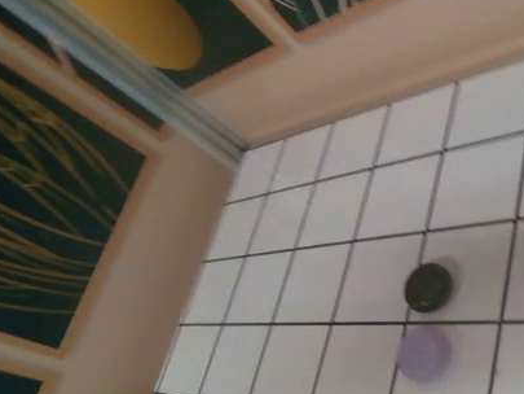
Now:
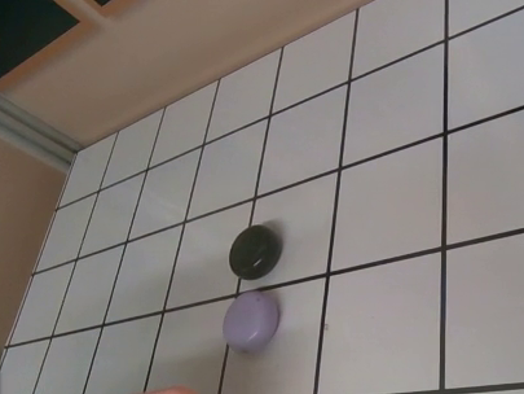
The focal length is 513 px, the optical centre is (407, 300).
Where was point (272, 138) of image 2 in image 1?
[445, 174]
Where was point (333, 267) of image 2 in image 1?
[506, 316]
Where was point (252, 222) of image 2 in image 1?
[424, 256]
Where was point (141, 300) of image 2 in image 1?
[309, 308]
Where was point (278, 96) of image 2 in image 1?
[452, 132]
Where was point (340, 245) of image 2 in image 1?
[514, 297]
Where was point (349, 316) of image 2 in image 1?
[521, 368]
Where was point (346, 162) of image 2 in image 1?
[522, 214]
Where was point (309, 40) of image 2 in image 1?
[487, 80]
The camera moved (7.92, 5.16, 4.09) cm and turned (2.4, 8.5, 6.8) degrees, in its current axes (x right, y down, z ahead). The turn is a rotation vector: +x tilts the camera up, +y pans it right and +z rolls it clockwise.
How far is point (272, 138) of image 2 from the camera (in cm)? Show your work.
Same point in image 1: (445, 174)
Lens distortion: small
Corrected for the turn = (445, 174) rotated by (-2.4, -8.5, -6.8) degrees = (355, 197)
Parallax in x = 355 − 272 = 83 px
Pixels from centre = 355 − 407 = -52 px
Depth = (focal length × move right − pixels from centre × move ahead) ÷ parallax = (513 × 7.92 − (-52) × 4.09) ÷ 83 = (4062.96 − (-212.68)) ÷ 83 = 4275.64 ÷ 83 = 51.5 cm
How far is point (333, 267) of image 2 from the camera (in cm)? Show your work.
Same point in image 1: (506, 316)
Lens distortion: small
Corrected for the turn = (506, 316) rotated by (-2.4, -8.5, -6.8) degrees = (431, 330)
Parallax in x = 431 − 333 = 98 px
Pixels from centre = 431 − 407 = 24 px
Depth = (focal length × move right − pixels from centre × move ahead) ÷ parallax = (513 × 7.92 − 24 × 4.09) ÷ 98 = (4062.96 − 98.16) ÷ 98 = 3964.8 ÷ 98 = 40.5 cm
